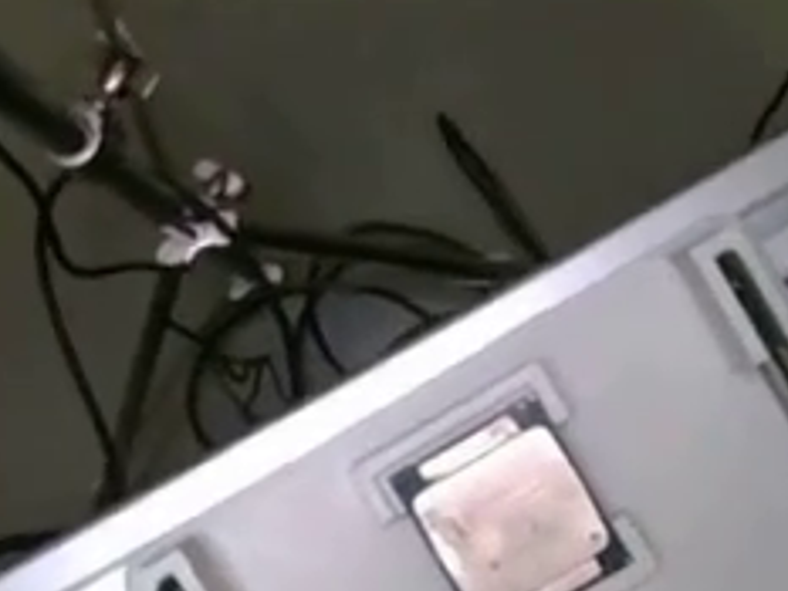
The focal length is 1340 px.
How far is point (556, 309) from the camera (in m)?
0.365
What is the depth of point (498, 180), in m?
1.215
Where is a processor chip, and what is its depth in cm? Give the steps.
Pixel: (502, 508)
Edges: (441, 561), (579, 480)
Size in the image = √((579 − 441)² + (561 − 480)²) = 160 px
Physical size ≈ 4.2 cm
Distance from the camera = focal length × physical size / size in the image = 1340 × 4.2 / 160 = 35.2 cm
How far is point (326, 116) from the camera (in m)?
1.221
